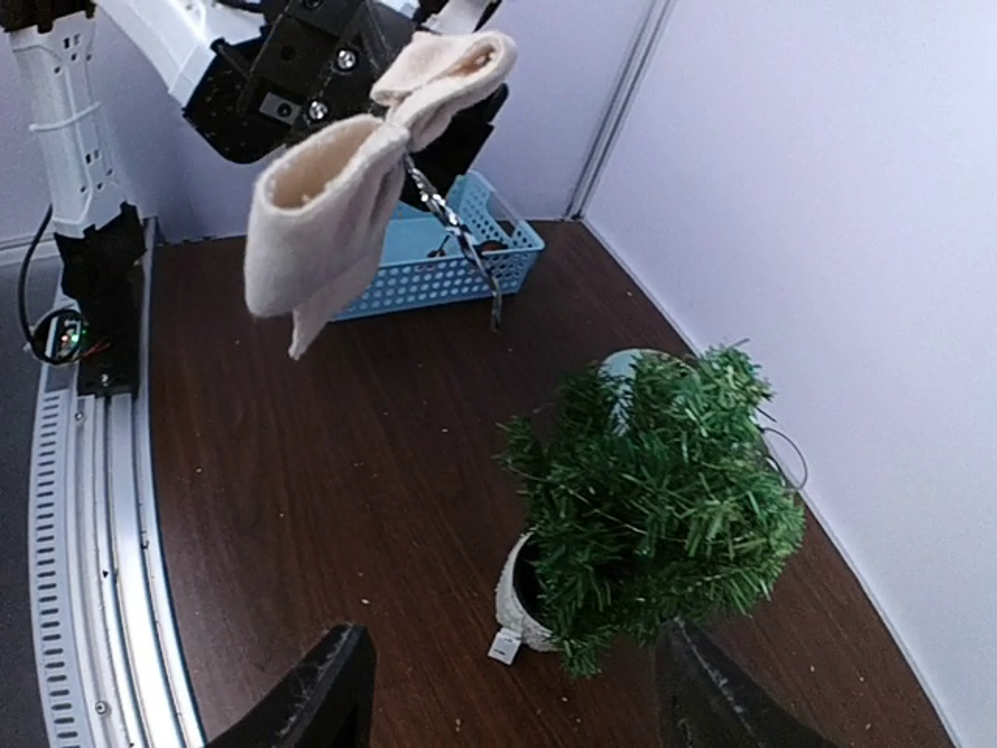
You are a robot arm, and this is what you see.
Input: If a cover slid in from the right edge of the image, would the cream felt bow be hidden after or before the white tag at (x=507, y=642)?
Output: after
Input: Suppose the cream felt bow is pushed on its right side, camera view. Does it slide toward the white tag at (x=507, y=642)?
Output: no
